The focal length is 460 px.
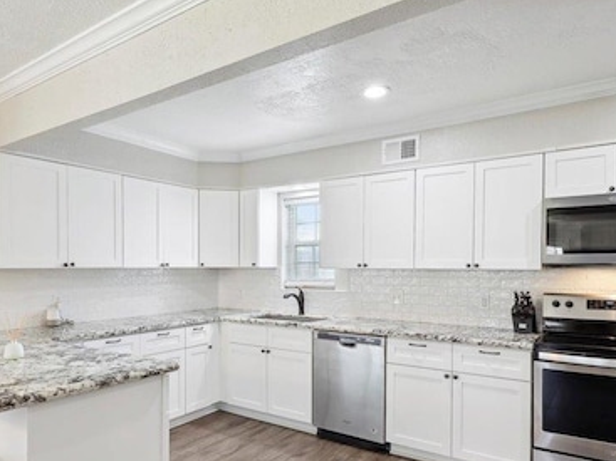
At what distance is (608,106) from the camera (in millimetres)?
3209

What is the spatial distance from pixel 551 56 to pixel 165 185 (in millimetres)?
3224

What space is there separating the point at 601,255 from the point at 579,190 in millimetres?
467

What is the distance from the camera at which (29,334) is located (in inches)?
128

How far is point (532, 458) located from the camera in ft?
9.47

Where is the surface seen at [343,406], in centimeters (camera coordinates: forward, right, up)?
(364, 28, -145)

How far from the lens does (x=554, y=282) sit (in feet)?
11.3

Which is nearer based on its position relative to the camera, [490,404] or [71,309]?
[490,404]

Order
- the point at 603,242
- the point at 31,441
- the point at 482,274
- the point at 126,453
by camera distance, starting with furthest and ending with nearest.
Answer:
the point at 482,274
the point at 603,242
the point at 126,453
the point at 31,441

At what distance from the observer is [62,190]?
3479 millimetres

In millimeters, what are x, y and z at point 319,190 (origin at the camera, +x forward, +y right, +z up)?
(4443, 97, 364)

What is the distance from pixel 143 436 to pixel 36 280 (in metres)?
2.19

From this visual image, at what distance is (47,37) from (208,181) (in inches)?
99.9

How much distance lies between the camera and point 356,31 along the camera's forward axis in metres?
1.65

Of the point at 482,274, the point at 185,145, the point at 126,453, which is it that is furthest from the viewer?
the point at 185,145

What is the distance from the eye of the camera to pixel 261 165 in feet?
15.9

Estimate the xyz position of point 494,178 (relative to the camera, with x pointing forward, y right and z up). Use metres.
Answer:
(3.53, 1.36, 0.36)

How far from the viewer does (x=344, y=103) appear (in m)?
3.45

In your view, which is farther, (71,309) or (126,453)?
(71,309)

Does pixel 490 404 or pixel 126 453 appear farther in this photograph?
pixel 490 404

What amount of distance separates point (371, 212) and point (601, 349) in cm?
195

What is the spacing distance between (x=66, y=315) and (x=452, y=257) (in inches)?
127

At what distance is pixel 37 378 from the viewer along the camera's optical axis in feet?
5.79
